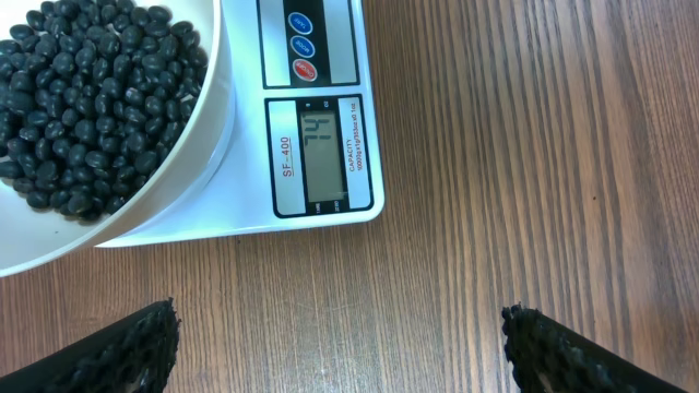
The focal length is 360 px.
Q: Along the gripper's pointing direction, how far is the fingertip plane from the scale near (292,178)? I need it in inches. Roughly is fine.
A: 4 in
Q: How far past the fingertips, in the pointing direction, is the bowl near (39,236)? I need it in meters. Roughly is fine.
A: 0.06 m
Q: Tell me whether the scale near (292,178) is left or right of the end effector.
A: Left
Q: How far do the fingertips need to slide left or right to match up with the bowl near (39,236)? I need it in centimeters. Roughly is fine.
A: Left by 14 cm
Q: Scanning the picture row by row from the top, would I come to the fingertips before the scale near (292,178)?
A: No
